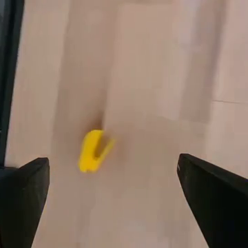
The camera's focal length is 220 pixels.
Prompt: Robot, is the small yellow staple remover at (93, 149) under 0.16 meters from your finger tips?
Options: No | Yes
Response: Yes

